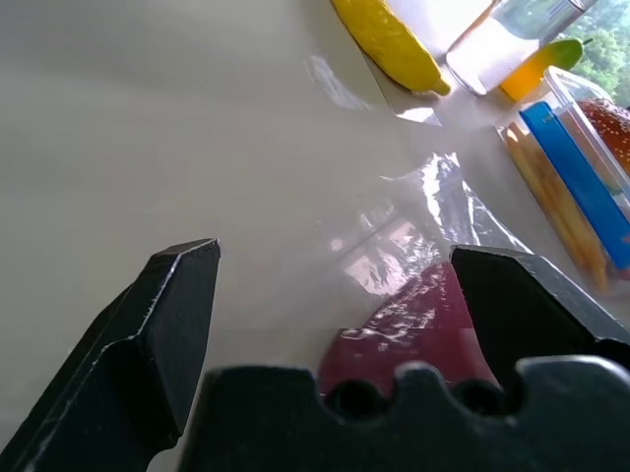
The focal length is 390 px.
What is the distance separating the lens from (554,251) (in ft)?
1.051

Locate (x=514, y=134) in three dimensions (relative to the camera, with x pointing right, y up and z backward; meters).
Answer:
(0.186, 0.093, -0.350)

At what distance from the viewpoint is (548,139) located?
12.70 inches

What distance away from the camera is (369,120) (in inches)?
9.68

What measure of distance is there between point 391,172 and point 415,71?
101mm

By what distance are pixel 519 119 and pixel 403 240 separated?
22.3cm

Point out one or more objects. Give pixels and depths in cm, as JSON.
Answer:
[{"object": "maroon fabric", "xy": [413, 330], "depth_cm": 16.5}]

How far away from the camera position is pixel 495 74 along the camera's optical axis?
34.7cm

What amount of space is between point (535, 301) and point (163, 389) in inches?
2.55

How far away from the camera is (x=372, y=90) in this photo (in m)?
0.265

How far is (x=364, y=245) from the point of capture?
0.187m

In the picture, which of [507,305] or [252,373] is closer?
[252,373]

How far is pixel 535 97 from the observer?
0.329m

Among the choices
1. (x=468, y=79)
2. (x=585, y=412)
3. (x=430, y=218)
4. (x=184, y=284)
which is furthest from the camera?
(x=468, y=79)

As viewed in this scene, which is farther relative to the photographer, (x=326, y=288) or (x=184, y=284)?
(x=326, y=288)

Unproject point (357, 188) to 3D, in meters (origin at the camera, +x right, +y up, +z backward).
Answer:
(0.026, 0.026, -0.207)

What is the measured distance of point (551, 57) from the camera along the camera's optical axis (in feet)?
1.214

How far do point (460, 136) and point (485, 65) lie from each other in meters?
0.081
